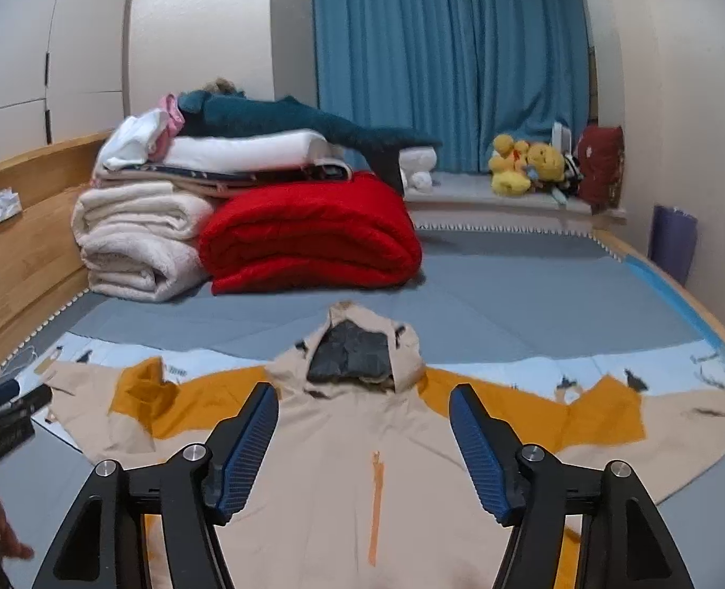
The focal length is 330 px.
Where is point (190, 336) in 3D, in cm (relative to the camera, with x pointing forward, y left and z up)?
(67.5, 39.7, -9.5)

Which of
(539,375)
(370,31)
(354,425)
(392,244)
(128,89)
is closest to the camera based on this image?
(354,425)

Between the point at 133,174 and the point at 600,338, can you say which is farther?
the point at 133,174

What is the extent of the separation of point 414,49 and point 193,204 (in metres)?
1.531

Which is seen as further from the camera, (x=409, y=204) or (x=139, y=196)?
(x=409, y=204)

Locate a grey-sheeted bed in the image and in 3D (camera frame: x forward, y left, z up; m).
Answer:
[546,308], at (0.699, -0.443, -0.031)

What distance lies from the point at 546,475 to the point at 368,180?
924 mm

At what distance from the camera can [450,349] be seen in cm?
59.7

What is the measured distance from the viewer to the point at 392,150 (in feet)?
2.830

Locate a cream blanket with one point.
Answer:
(133, 239)

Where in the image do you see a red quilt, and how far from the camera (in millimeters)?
[308,234], 753 millimeters

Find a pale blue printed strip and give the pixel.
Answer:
[678,361]

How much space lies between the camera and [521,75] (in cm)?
144.3

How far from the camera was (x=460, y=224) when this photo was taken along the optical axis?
4.026ft

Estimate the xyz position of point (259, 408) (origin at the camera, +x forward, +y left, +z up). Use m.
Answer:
(0.099, 0.034, -0.037)

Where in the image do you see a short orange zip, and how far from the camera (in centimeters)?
(376,508), 32.1 centimeters

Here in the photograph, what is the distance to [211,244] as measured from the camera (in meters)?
0.766

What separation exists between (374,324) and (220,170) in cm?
60.0

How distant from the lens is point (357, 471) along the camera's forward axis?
368 millimetres

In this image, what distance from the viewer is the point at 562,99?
1.389m

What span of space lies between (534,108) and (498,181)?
0.935m

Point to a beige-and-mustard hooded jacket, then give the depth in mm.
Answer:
[361,450], 397 mm

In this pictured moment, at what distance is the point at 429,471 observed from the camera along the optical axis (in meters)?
0.363
